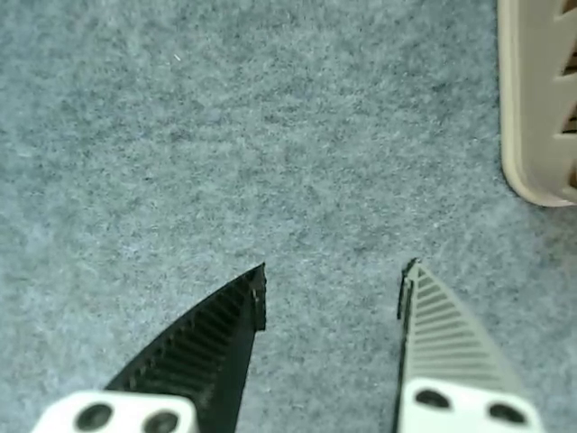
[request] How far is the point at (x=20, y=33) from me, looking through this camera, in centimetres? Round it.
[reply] 14 cm
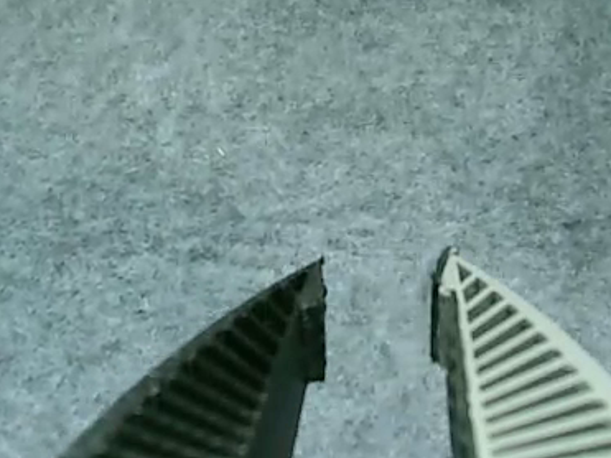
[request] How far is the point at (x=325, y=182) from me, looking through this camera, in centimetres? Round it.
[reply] 19 cm
